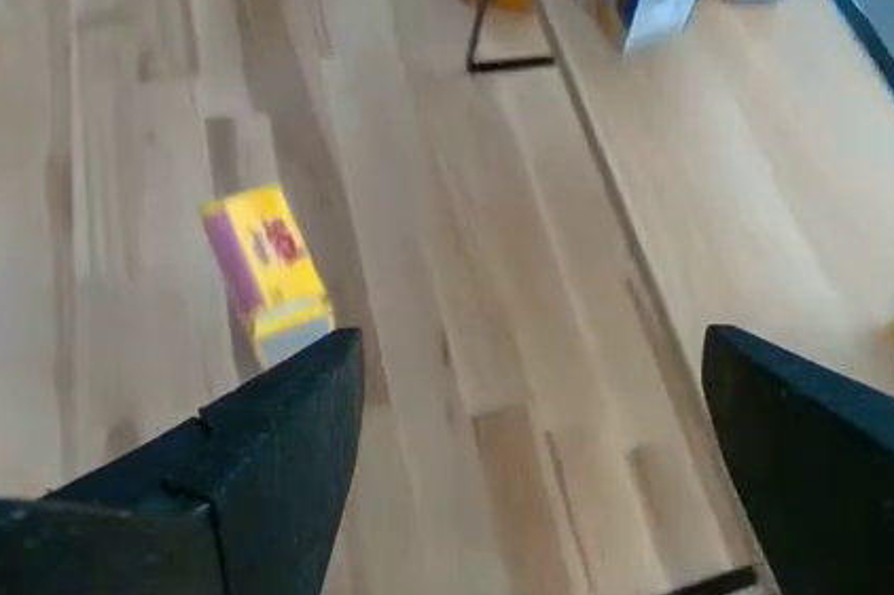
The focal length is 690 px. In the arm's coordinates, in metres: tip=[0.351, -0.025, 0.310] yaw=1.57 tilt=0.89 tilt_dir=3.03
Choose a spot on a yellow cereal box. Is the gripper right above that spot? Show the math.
Yellow cereal box: at (274, 280)
Going straight down, the gripper lands at: (415, 553)
Offset right in the image ~ -0.077 m
Offset up in the image ~ 0.101 m
Image right, in the arm's axes = (cos(yaw), sin(yaw)) = (cos(1.57), sin(1.57)) = (0.001, 1.000)
Image up, in the arm's axes = (-sin(yaw), cos(yaw)) = (-1.000, 0.001)
Move = offset right * image right + offset up * image up = -0.077 * (0.001, 1.000) + 0.101 * (-1.000, 0.001) = (-0.101, -0.077) m
New position = tip + move = (0.351, -0.025) + (-0.101, -0.077) = (0.250, -0.102) m
Distance to move = sqrt((-0.101)**2 + (-0.077)**2) = 0.127 m
Lined up (within 0.02 m)? 0.127 >= 0.02, so no
